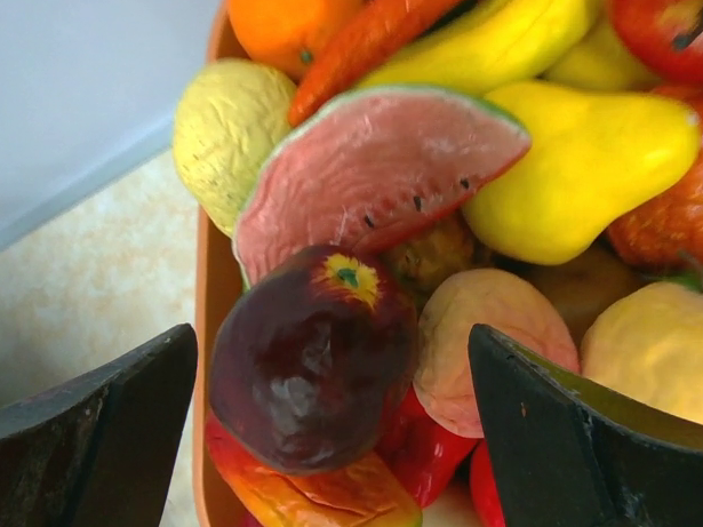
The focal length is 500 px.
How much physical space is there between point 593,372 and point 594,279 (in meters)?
0.057

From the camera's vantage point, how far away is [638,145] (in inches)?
6.51

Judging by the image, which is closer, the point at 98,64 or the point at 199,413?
the point at 199,413

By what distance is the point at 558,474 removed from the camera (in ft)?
0.289

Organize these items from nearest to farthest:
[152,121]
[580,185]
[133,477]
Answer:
[133,477] → [580,185] → [152,121]

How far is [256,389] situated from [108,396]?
7.0cm

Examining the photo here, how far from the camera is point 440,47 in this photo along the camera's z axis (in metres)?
0.214

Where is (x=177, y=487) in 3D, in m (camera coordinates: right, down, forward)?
(-0.177, 0.228, 0.497)

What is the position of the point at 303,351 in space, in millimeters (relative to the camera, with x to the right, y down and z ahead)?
(-14, 26, 149)

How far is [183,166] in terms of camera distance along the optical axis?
22.8 cm

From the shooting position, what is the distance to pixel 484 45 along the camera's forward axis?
0.206m

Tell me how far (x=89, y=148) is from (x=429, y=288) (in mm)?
463

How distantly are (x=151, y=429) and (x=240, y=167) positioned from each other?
0.447 feet

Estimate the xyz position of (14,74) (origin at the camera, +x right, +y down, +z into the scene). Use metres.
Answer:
(-0.276, -0.154, 0.396)

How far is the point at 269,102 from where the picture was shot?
8.76 inches

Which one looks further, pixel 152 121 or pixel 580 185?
pixel 152 121

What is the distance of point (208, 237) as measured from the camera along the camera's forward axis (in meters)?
0.277

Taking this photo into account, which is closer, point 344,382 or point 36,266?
point 344,382

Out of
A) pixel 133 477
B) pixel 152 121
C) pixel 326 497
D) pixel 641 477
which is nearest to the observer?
pixel 641 477

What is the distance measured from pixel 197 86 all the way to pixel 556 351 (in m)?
0.186

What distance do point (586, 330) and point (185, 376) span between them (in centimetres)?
14.7

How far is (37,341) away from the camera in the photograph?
1.915ft

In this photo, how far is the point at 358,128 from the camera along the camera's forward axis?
0.182m
